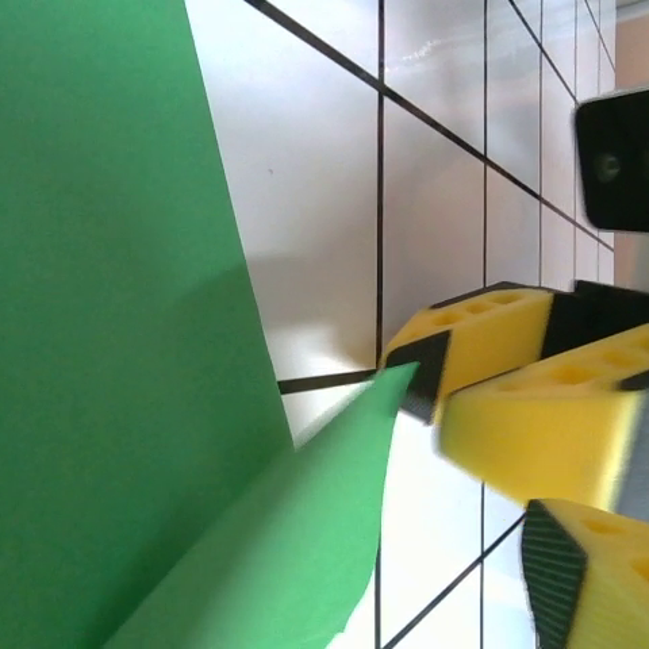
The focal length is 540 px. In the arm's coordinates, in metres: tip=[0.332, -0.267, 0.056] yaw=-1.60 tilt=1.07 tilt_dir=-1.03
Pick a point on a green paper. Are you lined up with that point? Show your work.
Green paper: at (103, 406)
Going straight down, the gripper lands at: (184, 484)
Gap right in the picture ≈ -0.020 m
Gap up in the picture ≈ 0.018 m
Picture right, in the arm's axes = (cos(yaw), sin(yaw)) = (cos(-1.60), sin(-1.60)) = (-0.029, -1.000)
Picture up, in the arm's axes = (-sin(yaw), cos(yaw)) = (1.000, -0.029)
Move = gap right * picture right + gap up * picture up = -0.020 * (-0.029, -1.000) + 0.018 * (1.000, -0.029) = (0.019, 0.019) m
Target = tip + move = (0.332, -0.267) + (0.019, 0.019) = (0.351, -0.248) m
Distance to move = sqrt(0.019^2 + 0.019^2) = 0.027 m
Lined up (within 0.02 m)? 0.027 >= 0.02, so no
